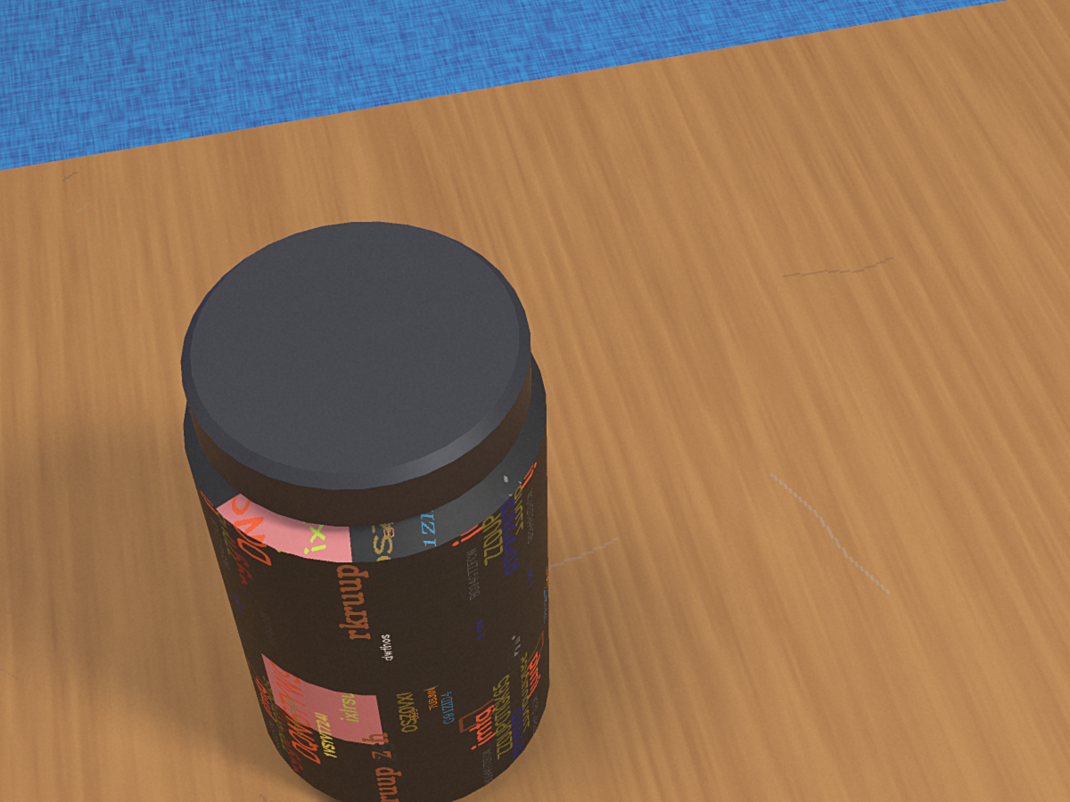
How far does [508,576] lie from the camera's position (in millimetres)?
320

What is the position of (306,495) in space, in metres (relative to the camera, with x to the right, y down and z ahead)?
(-0.038, 0.016, 0.283)

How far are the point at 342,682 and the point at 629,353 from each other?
0.529 feet

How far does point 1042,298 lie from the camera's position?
471 millimetres

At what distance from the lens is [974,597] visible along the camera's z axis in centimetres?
41.1

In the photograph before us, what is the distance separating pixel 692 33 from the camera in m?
1.513

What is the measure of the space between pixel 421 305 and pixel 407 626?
5.9 centimetres

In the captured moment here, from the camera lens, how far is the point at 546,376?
45.6cm

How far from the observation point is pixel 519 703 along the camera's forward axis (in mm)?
362

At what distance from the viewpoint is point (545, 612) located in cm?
35.8

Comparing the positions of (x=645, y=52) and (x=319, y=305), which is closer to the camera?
(x=319, y=305)

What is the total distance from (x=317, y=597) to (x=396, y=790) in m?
0.078

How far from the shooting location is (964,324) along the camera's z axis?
0.465m

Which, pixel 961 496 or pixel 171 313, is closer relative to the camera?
pixel 961 496

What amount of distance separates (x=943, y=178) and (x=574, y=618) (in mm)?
186

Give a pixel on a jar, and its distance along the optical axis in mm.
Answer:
[377, 504], 285 mm

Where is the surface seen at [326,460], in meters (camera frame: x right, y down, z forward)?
(-0.035, 0.010, 0.282)

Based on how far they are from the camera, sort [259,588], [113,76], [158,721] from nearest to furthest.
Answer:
[259,588], [158,721], [113,76]
